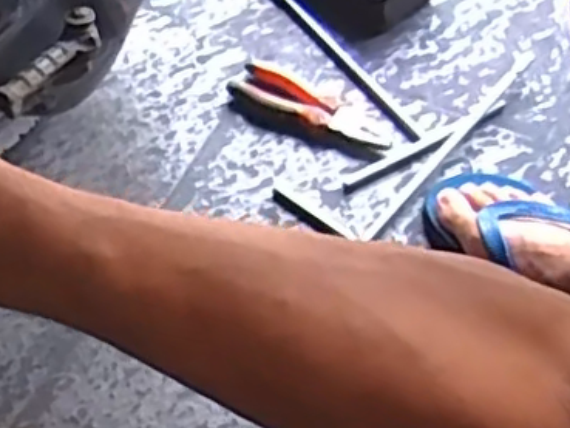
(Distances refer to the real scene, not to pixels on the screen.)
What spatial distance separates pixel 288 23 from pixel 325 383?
0.703m

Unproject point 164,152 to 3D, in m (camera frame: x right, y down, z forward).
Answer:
(-0.119, -0.061, 0.852)

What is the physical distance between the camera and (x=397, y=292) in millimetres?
325

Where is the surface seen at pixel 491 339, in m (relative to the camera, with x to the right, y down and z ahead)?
(0.072, 0.044, 0.315)

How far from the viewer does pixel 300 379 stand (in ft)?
1.028

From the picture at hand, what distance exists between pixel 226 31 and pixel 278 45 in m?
0.060

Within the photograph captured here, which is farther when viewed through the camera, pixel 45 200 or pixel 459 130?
pixel 459 130

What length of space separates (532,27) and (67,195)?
29.45 inches

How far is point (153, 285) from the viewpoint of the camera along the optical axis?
31.8 centimetres

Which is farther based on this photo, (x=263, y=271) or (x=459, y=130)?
(x=459, y=130)

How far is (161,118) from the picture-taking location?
0.876 meters

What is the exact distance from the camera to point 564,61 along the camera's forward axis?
941 millimetres

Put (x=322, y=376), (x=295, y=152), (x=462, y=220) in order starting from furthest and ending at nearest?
(x=295, y=152), (x=462, y=220), (x=322, y=376)

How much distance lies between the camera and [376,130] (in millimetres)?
866

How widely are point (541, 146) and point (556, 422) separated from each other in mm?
610

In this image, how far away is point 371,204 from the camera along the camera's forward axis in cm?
82.2

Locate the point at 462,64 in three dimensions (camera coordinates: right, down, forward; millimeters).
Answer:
(184, -156, 936)

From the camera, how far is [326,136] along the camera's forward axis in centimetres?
85.7

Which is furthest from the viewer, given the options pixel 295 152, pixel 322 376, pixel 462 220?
pixel 295 152

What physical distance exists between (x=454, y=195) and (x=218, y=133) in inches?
9.36

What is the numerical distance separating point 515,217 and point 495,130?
146 millimetres

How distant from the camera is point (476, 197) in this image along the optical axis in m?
0.804
